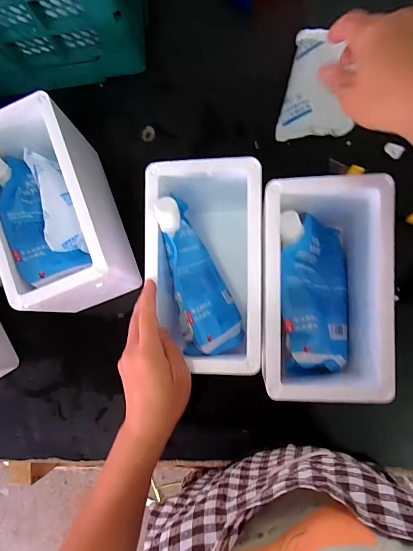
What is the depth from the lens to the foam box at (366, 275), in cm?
41.7
